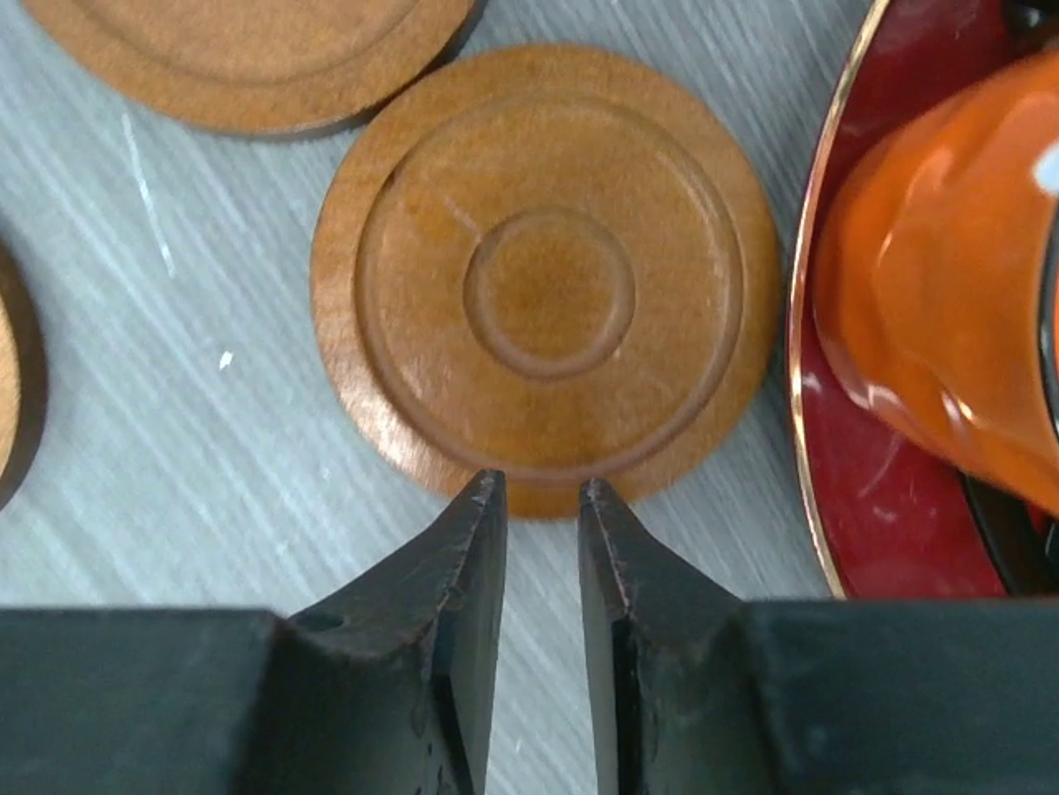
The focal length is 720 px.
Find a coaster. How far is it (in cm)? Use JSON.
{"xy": [545, 280], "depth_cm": 17.2}
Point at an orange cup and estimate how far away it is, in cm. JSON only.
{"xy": [1038, 282], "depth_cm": 9.1}
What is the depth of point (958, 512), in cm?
18.7
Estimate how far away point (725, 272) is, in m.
0.171
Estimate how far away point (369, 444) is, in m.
0.181
